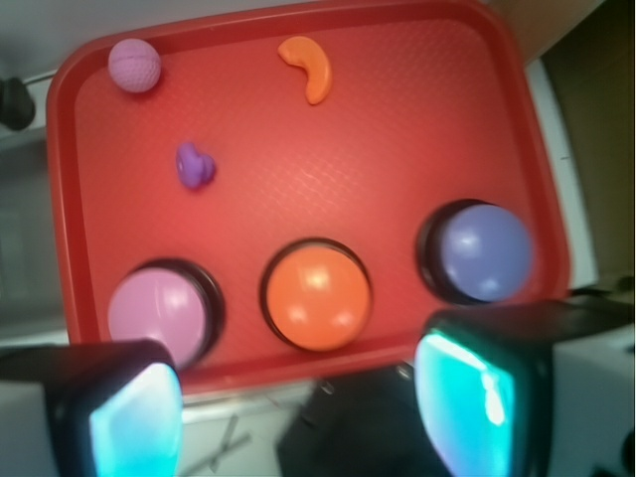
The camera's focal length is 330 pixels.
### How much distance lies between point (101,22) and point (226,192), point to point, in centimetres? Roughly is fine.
18 centimetres

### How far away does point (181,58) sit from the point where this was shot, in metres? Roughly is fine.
0.27 metres

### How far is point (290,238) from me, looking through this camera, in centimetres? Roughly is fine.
26 centimetres

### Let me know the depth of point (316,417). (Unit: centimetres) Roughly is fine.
24 centimetres

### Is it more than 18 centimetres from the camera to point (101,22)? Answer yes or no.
Yes

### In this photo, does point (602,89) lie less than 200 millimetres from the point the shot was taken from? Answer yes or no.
No

